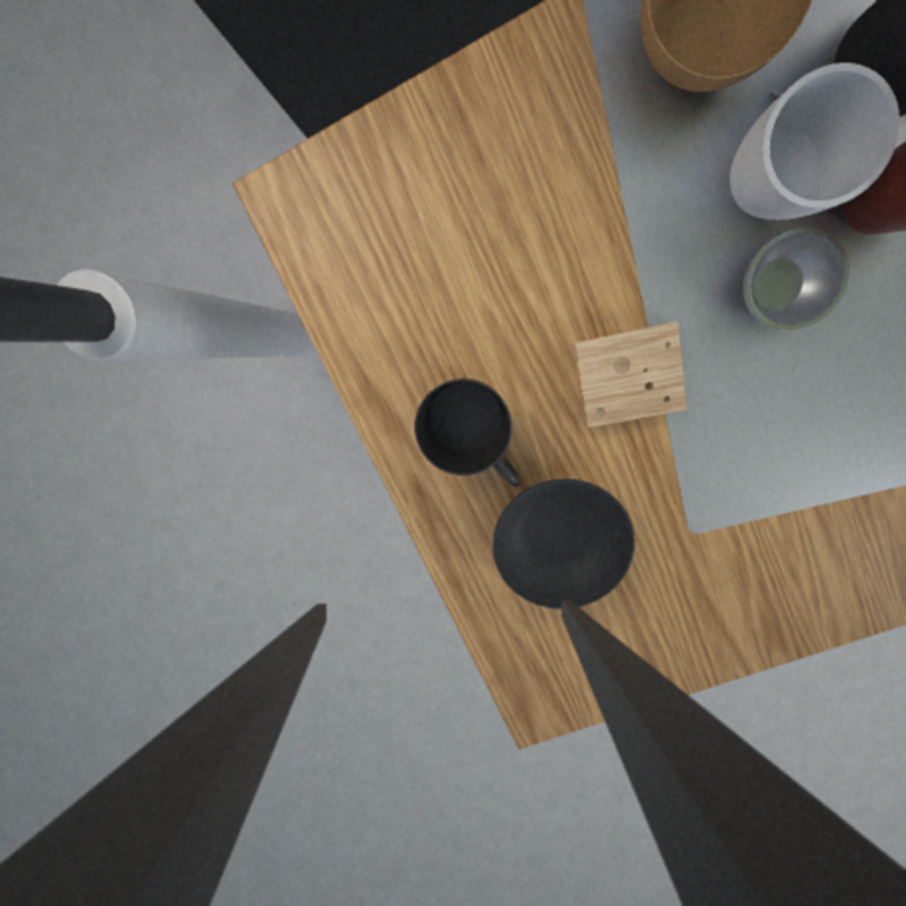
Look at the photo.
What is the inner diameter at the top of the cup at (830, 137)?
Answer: 8.7 centimeters.
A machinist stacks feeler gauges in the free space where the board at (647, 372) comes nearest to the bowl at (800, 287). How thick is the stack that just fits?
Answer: 5.8 centimeters.
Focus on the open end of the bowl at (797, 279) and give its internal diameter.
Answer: 7.7 centimeters.
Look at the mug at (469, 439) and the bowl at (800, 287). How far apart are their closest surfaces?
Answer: 23.5 centimeters.
